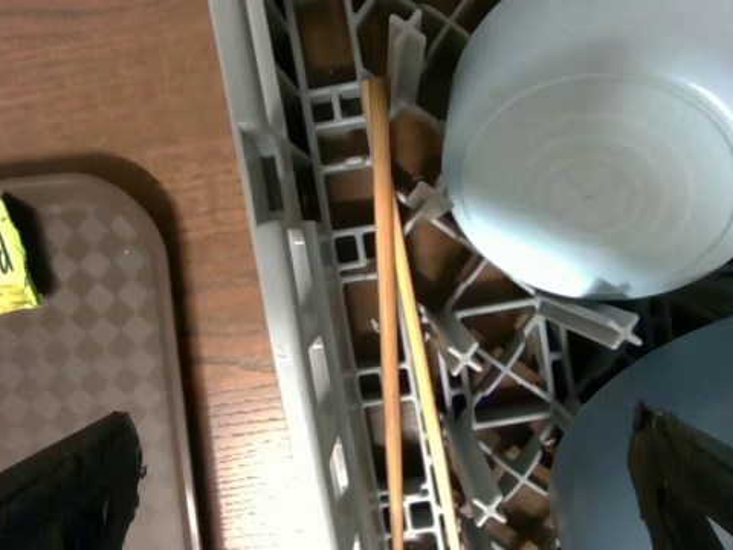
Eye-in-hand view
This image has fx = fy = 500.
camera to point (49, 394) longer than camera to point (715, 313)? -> yes
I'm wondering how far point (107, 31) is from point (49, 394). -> 190mm
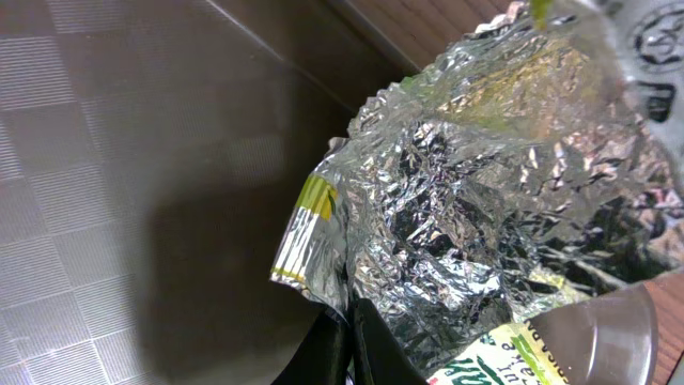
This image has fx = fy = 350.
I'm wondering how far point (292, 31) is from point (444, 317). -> 80mm
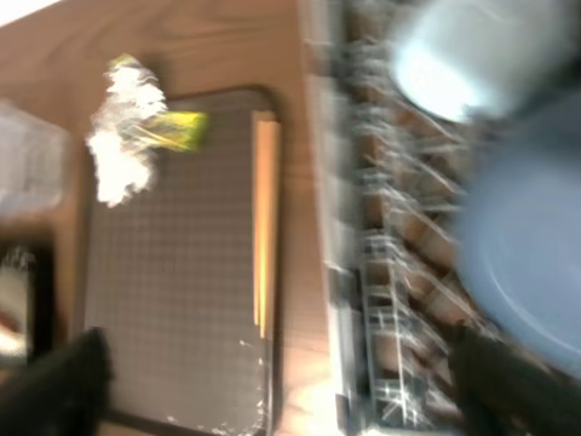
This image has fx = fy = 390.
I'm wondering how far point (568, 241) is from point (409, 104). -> 198mm
